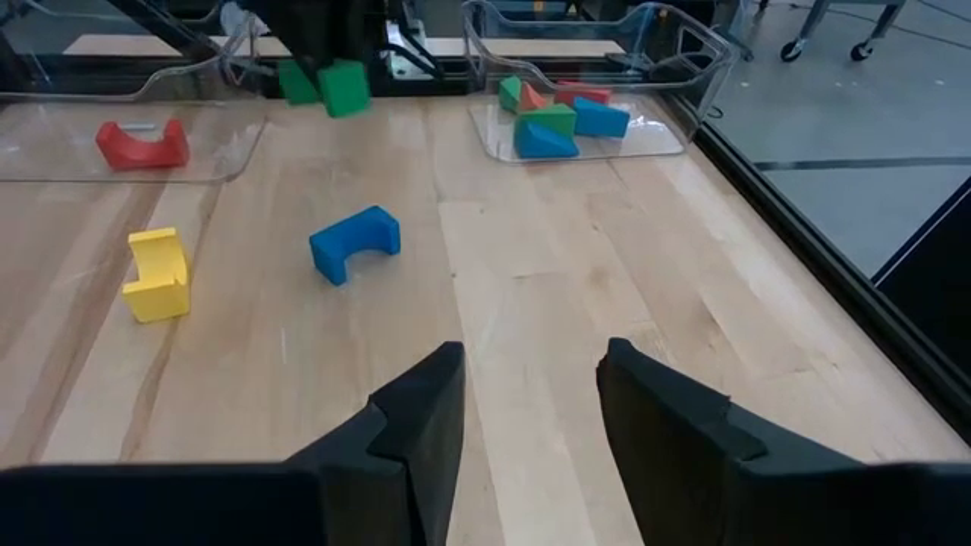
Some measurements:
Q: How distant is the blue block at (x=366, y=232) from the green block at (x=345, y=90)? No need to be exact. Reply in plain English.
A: A string stretched from the green block at (x=345, y=90) to the blue block at (x=366, y=232) would measure 102 mm.
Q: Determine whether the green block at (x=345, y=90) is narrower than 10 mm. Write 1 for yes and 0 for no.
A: 0
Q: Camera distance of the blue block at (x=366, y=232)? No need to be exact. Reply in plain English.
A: From where the picture was taken, the blue block at (x=366, y=232) is about 373 mm away.
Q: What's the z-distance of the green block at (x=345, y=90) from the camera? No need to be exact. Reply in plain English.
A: From the lens, the green block at (x=345, y=90) is about 338 mm away.
